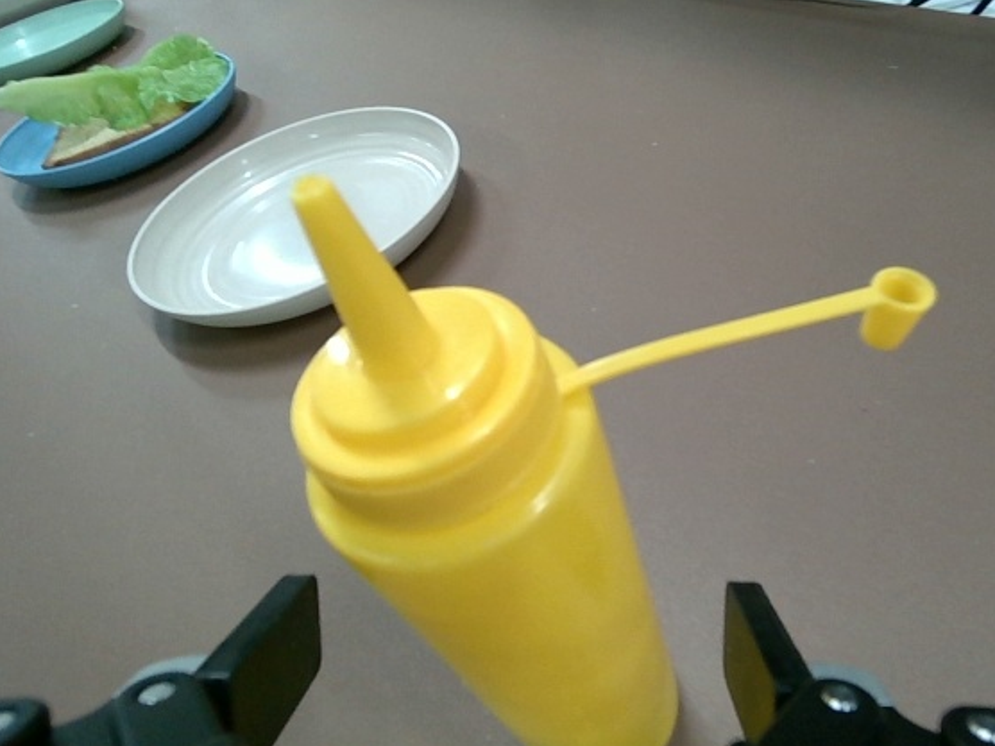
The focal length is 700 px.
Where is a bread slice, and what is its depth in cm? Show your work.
Pixel: (77, 144)
Endpoints: (50, 149), (178, 117)
Apparent size = √((178 - 50)² + (149 - 117)²) = 132 px
Physical size ≈ 10.4 cm
Distance from the camera = focal length × physical size / apparent size = 700 × 10.4 / 132 = 55.2 cm
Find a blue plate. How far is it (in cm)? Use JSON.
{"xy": [22, 152], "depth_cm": 56.1}
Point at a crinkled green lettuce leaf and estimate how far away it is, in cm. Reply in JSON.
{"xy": [181, 68], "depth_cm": 57.2}
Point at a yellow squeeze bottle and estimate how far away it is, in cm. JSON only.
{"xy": [464, 485], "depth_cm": 9.1}
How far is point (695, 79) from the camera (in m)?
0.460
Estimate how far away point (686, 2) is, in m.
0.554
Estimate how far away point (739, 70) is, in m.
0.457
